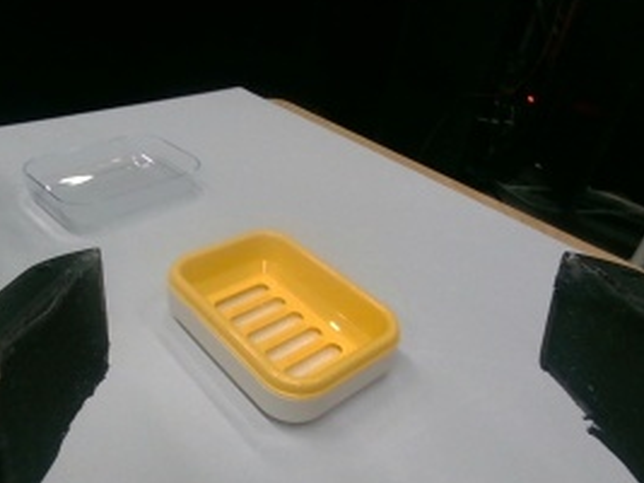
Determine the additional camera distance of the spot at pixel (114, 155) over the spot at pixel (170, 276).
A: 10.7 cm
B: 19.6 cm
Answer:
B: 19.6 cm
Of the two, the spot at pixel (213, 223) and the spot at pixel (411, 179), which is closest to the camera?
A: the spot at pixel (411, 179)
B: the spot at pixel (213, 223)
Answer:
B: the spot at pixel (213, 223)
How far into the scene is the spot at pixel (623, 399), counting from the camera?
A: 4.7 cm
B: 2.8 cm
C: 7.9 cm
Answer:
C: 7.9 cm
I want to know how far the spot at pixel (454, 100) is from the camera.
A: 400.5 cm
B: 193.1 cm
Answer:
B: 193.1 cm
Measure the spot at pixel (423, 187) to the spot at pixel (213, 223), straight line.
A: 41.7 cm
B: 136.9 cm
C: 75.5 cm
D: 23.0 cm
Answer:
D: 23.0 cm
